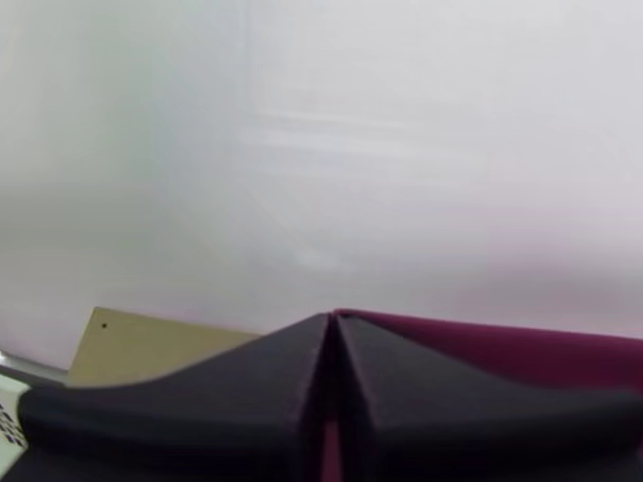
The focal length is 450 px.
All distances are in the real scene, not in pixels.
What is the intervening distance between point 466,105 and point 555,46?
97 mm

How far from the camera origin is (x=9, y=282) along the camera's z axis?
1.915ft

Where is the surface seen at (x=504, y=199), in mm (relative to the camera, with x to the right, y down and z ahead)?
(190, -41, 441)

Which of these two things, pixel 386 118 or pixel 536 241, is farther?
pixel 536 241

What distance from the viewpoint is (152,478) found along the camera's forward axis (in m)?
0.041

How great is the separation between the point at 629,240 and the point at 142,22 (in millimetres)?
588

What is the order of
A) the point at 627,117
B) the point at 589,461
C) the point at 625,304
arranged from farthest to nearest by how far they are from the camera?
the point at 625,304, the point at 627,117, the point at 589,461

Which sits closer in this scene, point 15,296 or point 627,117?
point 627,117

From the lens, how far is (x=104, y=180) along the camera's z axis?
0.442m

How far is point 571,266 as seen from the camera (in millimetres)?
508

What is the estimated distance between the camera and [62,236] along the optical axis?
507 millimetres

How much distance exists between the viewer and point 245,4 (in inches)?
12.29

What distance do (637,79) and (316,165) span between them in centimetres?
32.6

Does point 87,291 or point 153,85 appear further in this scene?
point 87,291

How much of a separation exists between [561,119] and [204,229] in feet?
1.266

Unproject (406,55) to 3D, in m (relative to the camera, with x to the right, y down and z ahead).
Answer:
(0.069, -0.149, 0.339)

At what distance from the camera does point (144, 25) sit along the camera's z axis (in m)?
0.322

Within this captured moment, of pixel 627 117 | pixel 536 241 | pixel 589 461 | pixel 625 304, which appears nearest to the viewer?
pixel 589 461

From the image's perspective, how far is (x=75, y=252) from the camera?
0.527 m

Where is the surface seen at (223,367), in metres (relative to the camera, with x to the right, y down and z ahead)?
(-0.014, 0.019, 0.063)

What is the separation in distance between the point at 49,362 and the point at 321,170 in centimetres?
71.3

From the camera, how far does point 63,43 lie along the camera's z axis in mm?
329
